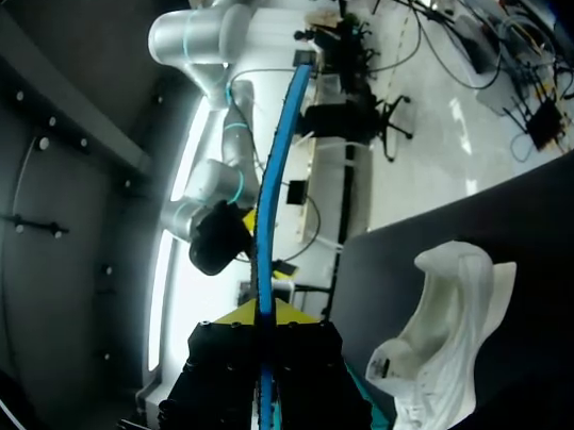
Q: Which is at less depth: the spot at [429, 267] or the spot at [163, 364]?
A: spot at [429, 267]
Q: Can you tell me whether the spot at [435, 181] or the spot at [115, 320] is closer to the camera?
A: spot at [435, 181]
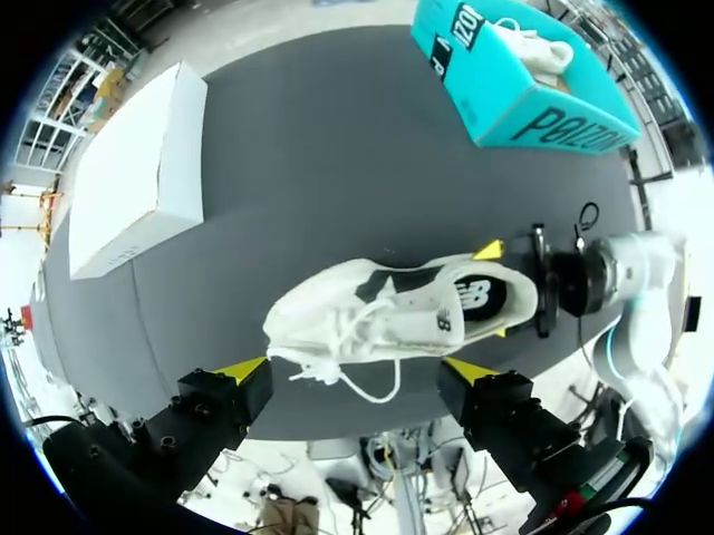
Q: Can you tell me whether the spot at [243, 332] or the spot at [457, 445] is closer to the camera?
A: spot at [243, 332]
